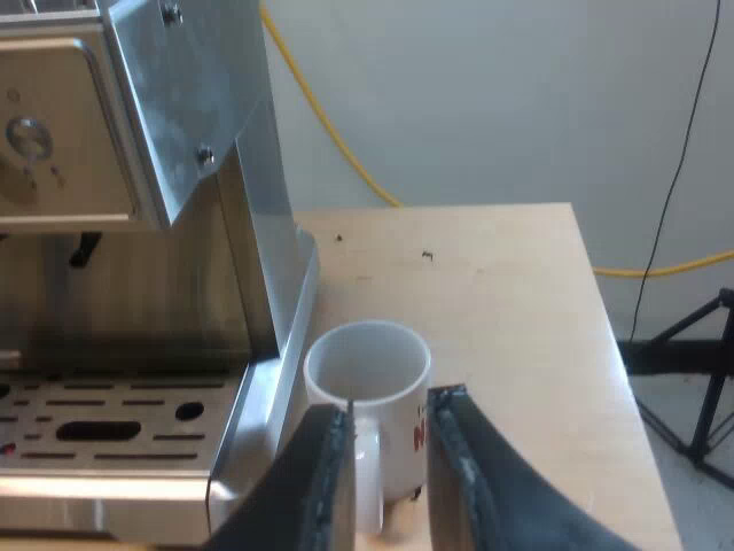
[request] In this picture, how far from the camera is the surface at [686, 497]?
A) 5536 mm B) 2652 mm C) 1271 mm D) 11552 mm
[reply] C
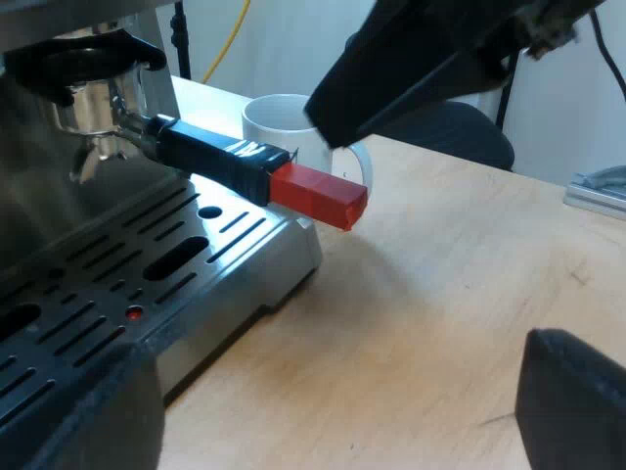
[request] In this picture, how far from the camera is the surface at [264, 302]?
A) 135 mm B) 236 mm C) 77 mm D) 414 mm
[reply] D
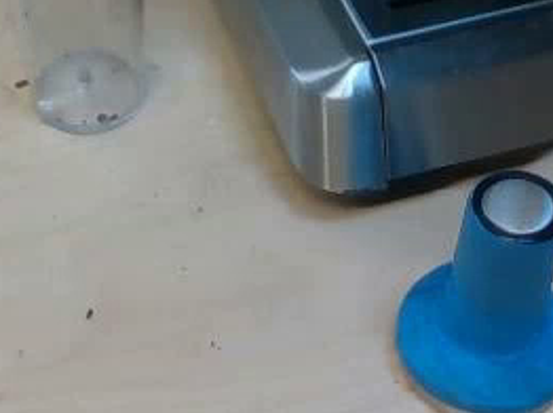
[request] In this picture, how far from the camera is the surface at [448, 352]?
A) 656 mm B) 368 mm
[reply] B
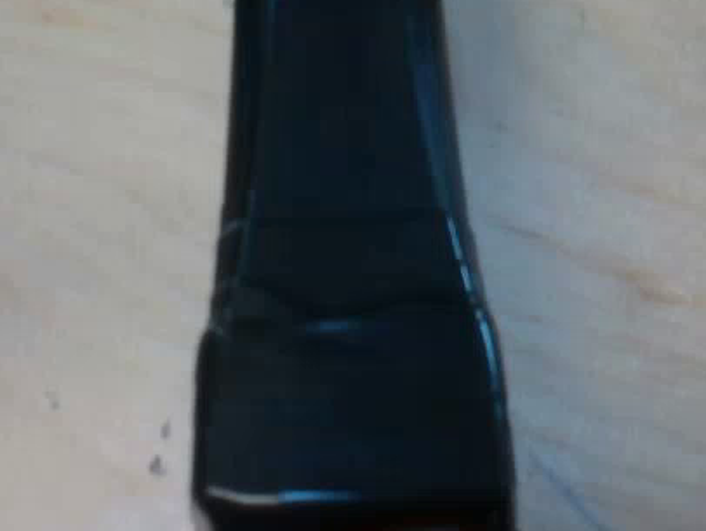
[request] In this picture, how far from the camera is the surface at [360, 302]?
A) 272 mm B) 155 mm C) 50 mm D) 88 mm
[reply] D
